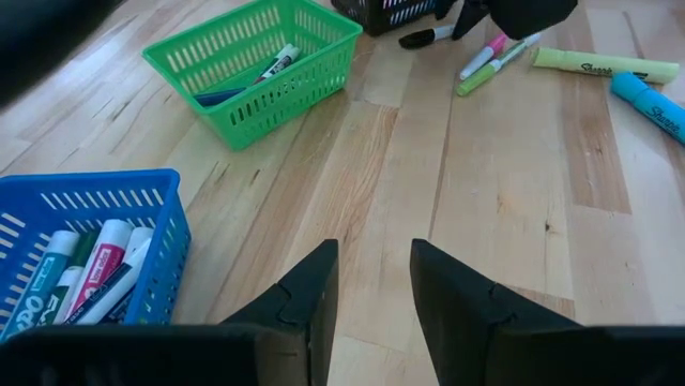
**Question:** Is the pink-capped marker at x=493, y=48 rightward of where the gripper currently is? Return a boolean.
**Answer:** true

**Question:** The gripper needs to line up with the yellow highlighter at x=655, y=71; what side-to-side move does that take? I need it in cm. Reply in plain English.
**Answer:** Roughly 26.5 centimeters to the right for the yellow highlighter at x=655, y=71.

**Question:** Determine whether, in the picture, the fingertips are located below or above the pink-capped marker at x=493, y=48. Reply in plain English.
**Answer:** The fingertips appear below the pink-capped marker at x=493, y=48 in the picture.

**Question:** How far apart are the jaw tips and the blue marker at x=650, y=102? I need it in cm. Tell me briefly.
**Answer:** Something like 31.2 centimeters.

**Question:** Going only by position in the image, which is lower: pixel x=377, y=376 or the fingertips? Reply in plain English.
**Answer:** Pixel x=377, y=376 is lower in the image.

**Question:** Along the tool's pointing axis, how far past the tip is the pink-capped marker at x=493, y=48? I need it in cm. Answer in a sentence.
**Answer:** The pink-capped marker at x=493, y=48 is 27.3 centimeters ahead.

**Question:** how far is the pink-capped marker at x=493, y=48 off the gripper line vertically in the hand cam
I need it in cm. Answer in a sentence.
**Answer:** The pink-capped marker at x=493, y=48 is 7.6 centimeters up.

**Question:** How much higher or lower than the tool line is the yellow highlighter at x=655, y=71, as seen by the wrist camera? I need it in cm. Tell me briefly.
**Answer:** Estimate: 5.6 centimeters up.

